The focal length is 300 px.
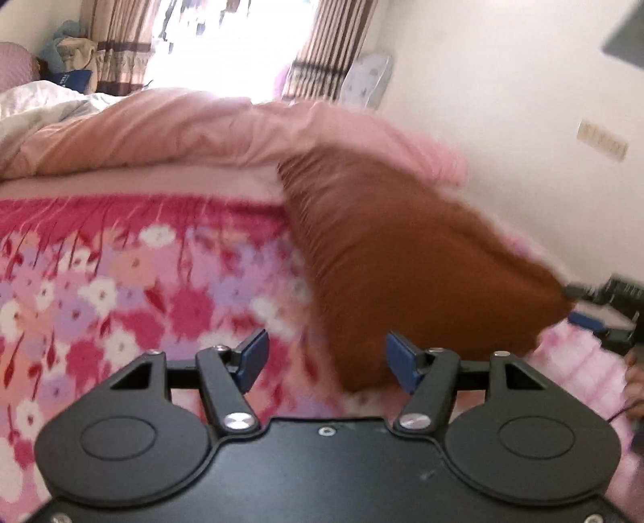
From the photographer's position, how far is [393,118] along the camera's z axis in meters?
2.05

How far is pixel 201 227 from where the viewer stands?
1.187 feet

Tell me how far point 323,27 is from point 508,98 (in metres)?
1.55

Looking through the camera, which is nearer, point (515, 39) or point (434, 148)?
point (434, 148)

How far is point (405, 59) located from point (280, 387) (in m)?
2.41

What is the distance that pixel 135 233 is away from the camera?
0.31m

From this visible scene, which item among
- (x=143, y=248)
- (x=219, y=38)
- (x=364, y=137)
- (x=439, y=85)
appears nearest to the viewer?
(x=143, y=248)

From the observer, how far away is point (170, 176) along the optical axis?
50.8 centimetres

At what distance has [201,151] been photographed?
582mm

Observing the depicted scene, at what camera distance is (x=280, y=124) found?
0.69 m

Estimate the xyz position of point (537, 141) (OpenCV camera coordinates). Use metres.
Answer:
(0.983, -0.576, 1.084)

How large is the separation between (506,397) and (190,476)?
75 mm

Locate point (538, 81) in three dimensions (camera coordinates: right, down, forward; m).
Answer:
(1.026, -0.892, 0.997)

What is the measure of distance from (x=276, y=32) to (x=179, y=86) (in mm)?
2317

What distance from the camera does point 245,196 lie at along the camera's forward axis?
1.637 feet

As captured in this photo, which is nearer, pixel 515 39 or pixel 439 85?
pixel 515 39

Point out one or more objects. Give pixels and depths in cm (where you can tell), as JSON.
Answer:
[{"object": "pink duvet", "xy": [181, 133], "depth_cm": 54.0}, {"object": "floral pink blanket", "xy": [120, 281], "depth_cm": 24.5}, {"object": "wall", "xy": [503, 100], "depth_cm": 121.4}, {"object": "folded brown garment", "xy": [406, 257]}]

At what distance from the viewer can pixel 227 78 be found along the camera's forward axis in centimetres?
224.6
